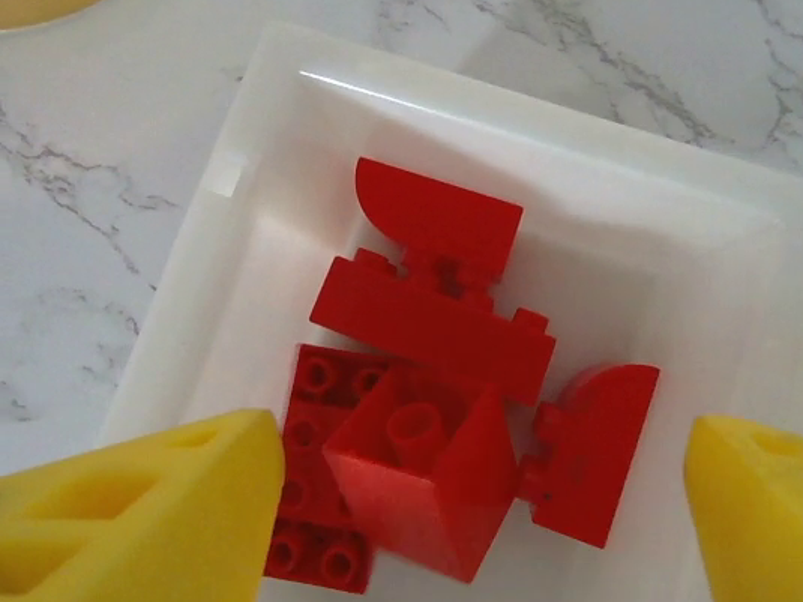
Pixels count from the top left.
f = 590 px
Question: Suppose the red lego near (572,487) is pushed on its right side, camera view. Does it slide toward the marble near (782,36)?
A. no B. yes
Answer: A

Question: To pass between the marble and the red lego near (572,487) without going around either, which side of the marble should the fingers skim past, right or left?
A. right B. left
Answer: B

